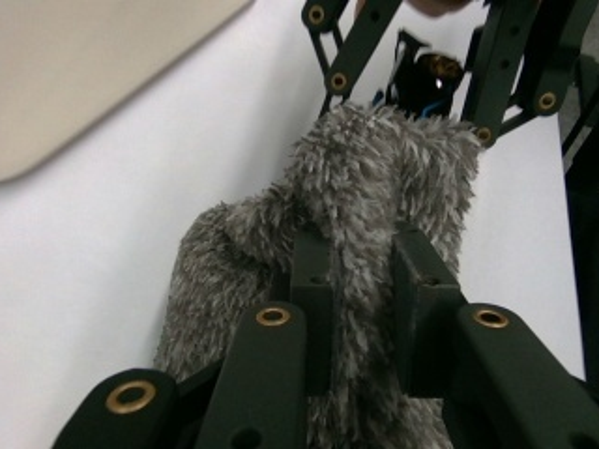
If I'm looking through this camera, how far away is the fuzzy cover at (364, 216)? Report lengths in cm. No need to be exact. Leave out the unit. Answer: 9
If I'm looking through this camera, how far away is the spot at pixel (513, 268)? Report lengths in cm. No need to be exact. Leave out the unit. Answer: 22
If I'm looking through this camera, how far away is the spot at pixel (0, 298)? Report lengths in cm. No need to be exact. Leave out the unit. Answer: 20
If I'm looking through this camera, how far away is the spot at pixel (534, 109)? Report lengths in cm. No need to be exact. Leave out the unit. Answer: 13
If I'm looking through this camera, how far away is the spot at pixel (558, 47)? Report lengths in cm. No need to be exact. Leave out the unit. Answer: 12
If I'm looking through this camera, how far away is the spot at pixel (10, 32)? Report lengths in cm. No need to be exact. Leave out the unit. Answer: 17
